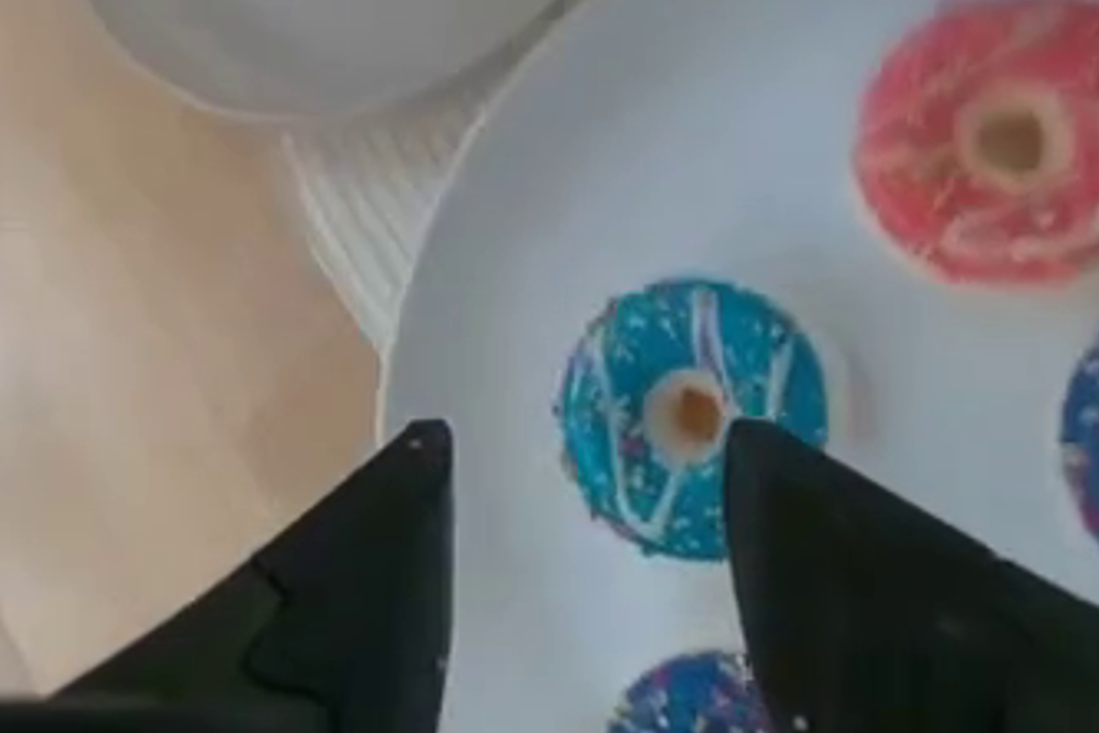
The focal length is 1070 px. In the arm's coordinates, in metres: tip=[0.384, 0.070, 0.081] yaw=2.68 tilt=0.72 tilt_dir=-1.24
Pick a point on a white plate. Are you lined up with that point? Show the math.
White plate: at (942, 447)
Going straight down, the gripper lands at: (837, 454)
Error right in the picture ≈ 0.017 m
Error up in the picture ≈ 0.002 m
Picture right, in the arm's axes = (cos(yaw), sin(yaw)) = (cos(2.68), sin(2.68)) = (-0.895, 0.445)
Picture up, in the arm's axes = (-sin(yaw), cos(yaw)) = (-0.445, -0.895)
Move = error right × picture right + error up × picture up = 0.017 × (-0.895, 0.445) + 0.002 × (-0.445, -0.895) = (-0.016, 0.006) m
New position = tip + move = (0.384, 0.070) + (-0.016, 0.006) = (0.368, 0.076) m
Distance to move = √((-0.016)² + 0.006²) = 0.017 m
Lined up (within 0.02 m)? 0.017 < 0.02, so yes
